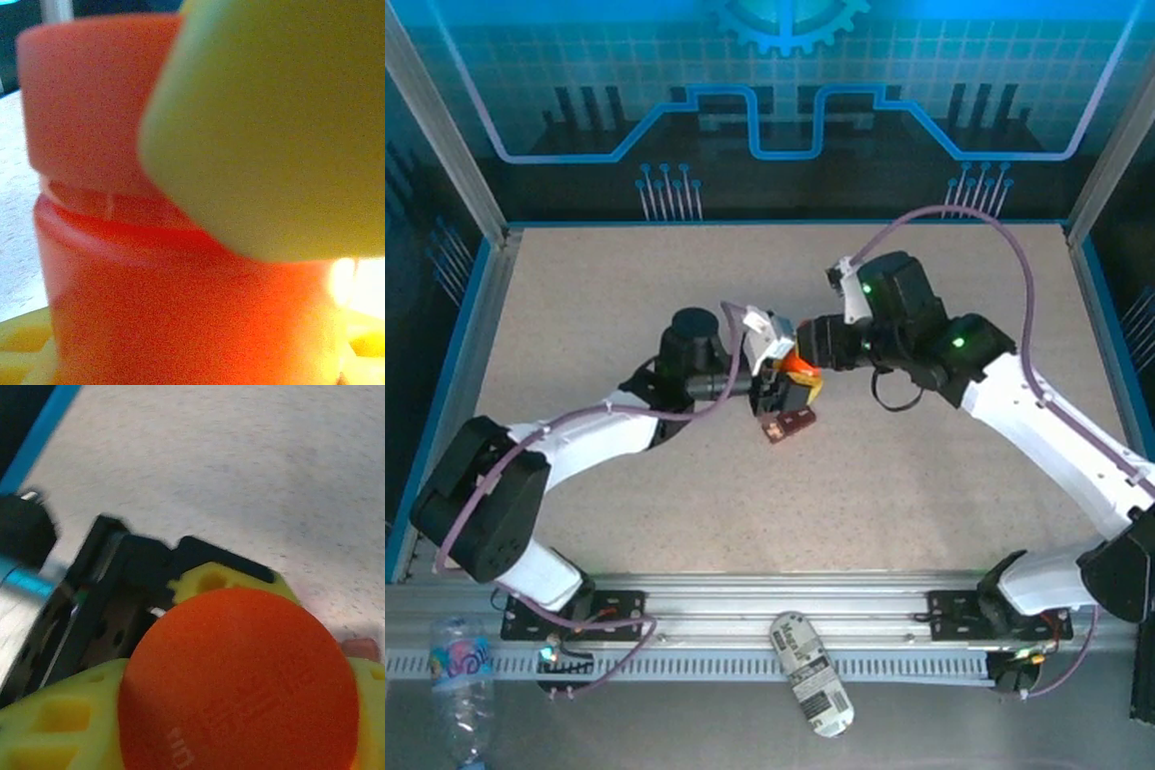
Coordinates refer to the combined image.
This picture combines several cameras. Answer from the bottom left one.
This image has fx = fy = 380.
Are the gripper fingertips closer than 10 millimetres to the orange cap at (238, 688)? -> no
